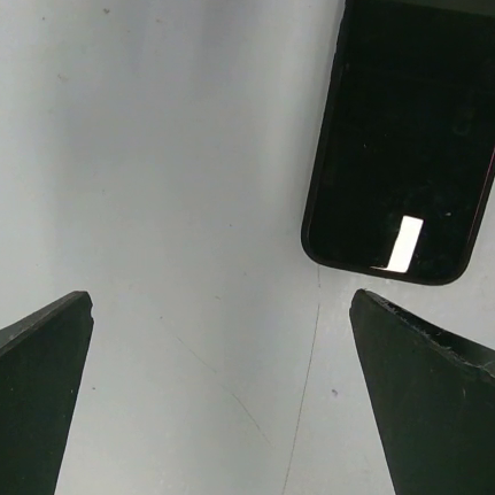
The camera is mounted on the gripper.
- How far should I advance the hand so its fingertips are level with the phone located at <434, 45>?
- 0.099 m along the approach axis.
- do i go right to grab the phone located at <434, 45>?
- yes
